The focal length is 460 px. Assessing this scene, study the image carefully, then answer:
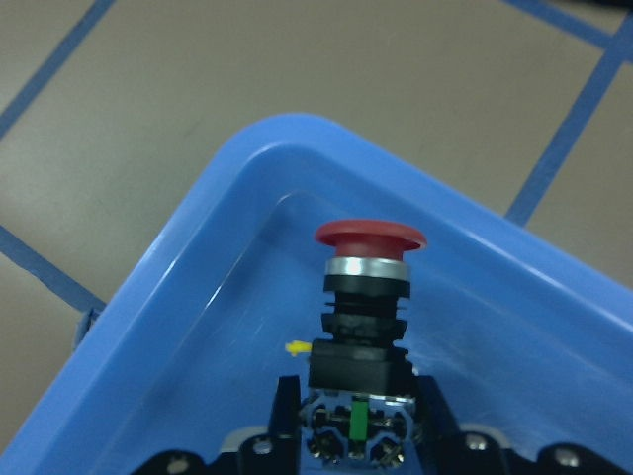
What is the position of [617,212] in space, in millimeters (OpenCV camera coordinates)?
(135, -12, 208)

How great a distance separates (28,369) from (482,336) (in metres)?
0.200

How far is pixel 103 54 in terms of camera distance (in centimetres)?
24.0

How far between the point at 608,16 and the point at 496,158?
9.8 cm

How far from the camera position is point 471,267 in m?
0.187

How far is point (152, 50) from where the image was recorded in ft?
0.784

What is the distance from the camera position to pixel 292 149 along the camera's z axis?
0.190 m

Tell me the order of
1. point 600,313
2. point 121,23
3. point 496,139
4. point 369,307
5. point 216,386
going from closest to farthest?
point 369,307 < point 600,313 < point 216,386 < point 496,139 < point 121,23

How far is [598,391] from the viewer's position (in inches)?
7.21

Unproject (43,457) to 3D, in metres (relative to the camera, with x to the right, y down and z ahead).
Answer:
(-0.103, 0.081, 0.169)

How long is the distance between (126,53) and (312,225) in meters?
0.137

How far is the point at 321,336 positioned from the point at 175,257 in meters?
0.068

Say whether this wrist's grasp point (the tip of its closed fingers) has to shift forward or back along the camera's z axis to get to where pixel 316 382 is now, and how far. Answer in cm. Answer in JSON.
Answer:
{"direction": "back", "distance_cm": 2.5}

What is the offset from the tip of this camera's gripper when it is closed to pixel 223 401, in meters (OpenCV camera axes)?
(-0.053, 0.011, 0.033)

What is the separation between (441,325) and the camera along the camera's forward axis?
0.194 metres

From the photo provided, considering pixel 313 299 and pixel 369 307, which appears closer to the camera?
pixel 369 307

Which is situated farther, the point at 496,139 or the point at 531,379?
the point at 496,139

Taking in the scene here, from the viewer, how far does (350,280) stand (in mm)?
140

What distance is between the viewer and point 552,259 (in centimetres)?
17.2

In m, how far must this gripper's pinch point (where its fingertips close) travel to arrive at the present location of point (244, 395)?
0.055

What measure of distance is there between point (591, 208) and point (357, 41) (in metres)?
0.138

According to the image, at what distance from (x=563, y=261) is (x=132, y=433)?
187 mm

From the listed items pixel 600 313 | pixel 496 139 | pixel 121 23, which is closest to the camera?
pixel 600 313

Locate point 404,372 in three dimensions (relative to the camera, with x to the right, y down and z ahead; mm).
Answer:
(25, 40, 137)

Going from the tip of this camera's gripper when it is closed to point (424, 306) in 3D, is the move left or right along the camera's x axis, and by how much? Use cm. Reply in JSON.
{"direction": "right", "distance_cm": 3.3}

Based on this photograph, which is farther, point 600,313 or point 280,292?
point 280,292

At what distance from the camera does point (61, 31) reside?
245 mm
